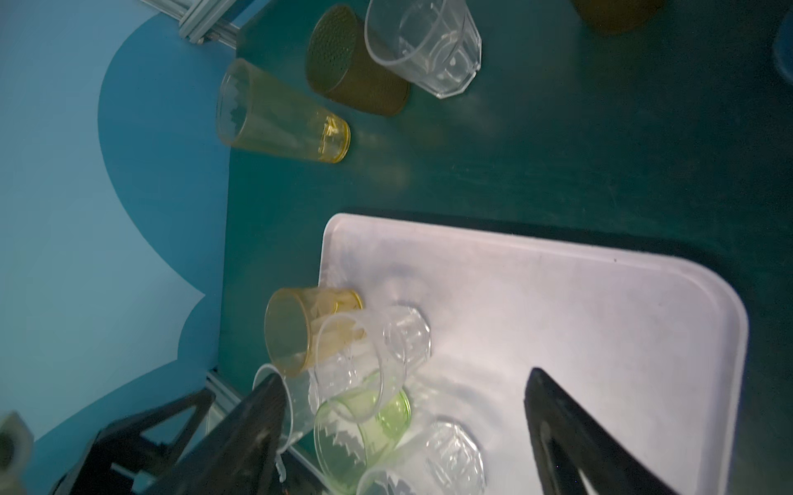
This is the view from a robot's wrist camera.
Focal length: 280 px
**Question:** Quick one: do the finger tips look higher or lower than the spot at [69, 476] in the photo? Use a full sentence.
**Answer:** In the photo, the finger tips appear higher than the spot at [69, 476].

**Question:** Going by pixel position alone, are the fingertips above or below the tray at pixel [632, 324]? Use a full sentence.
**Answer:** The fingertips appear below the tray at pixel [632, 324] in the camera image.

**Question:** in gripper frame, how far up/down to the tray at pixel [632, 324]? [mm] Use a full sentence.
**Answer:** The TCP, moving up or down in the gripper frame to center on the tray at pixel [632, 324], needs to go 56 millimeters down.

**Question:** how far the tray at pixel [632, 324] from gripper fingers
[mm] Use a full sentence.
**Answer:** Measured at the fingertips, my distance to the tray is 192 millimeters.

